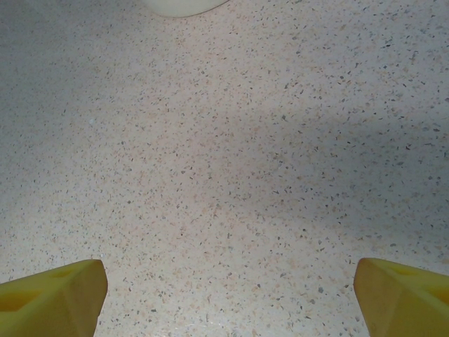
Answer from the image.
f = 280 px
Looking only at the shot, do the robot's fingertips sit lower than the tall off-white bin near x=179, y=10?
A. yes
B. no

A.

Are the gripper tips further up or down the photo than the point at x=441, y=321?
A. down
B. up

B.

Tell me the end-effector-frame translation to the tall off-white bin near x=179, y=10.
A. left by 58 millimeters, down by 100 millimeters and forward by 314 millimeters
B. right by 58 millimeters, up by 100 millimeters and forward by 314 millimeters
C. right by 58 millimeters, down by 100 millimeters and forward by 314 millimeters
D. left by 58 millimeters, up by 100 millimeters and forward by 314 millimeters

D.

